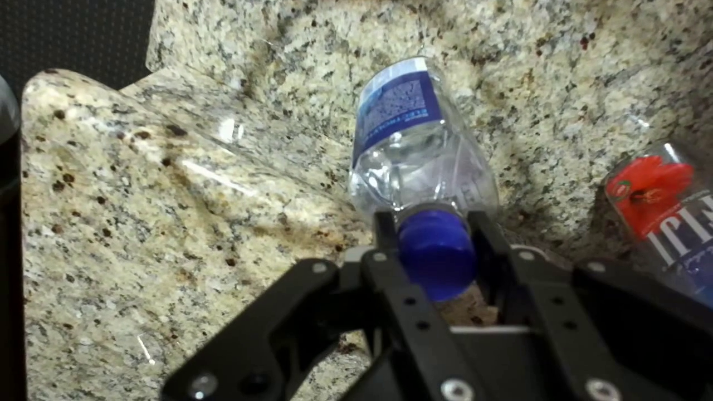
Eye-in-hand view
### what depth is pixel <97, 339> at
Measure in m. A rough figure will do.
Measured from the camera, pixel <97, 339> is 0.32 m away.

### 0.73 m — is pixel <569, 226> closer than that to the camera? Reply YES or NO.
YES

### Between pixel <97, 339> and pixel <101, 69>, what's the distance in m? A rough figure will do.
The Euclidean distance from pixel <97, 339> to pixel <101, 69> measures 1.17 m.

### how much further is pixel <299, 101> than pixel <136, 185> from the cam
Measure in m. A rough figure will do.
The camera's distance to pixel <299, 101> is greater than its distance to pixel <136, 185> by 0.08 m.

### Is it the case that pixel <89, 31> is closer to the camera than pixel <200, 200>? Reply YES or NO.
NO

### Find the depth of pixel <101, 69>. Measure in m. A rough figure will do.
The distance between the camera and pixel <101, 69> comes out to 1.21 m.

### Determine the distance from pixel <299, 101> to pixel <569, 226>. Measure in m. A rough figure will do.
The Euclidean distance from pixel <299, 101> to pixel <569, 226> measures 0.24 m.

